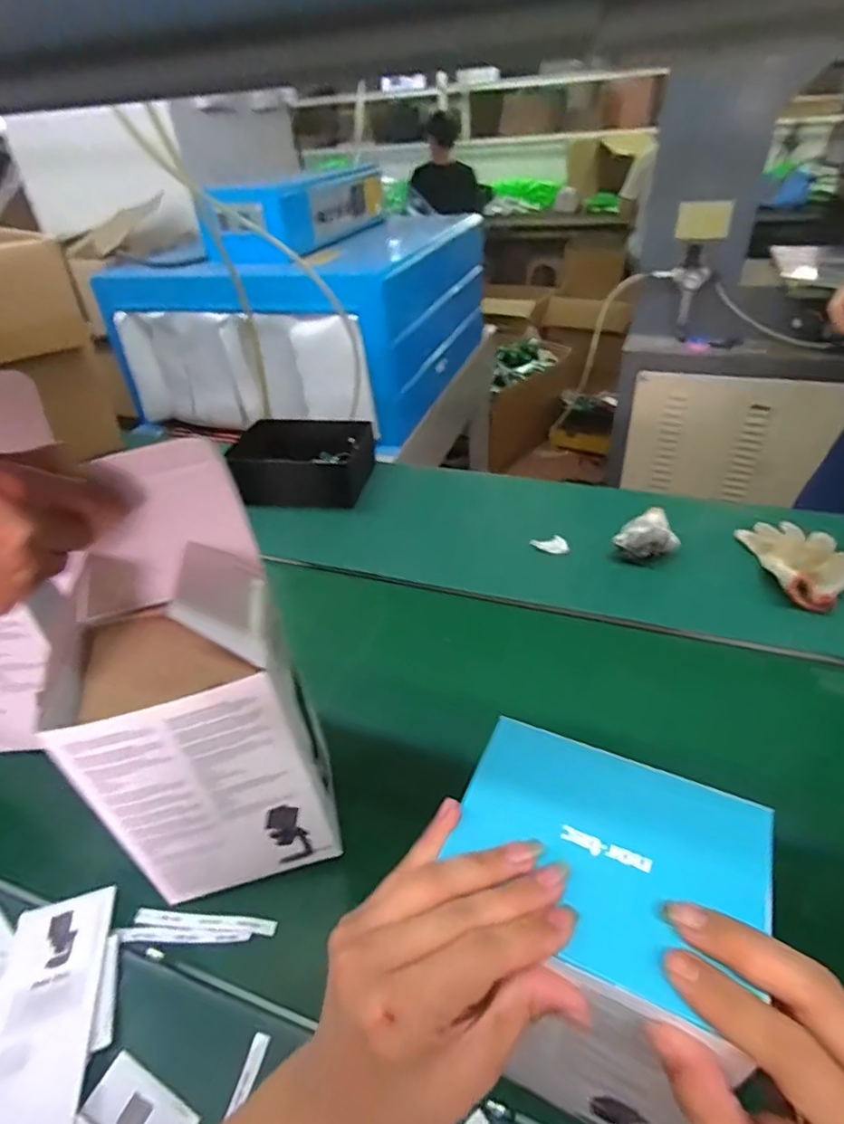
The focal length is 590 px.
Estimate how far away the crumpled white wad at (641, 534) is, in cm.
84.8
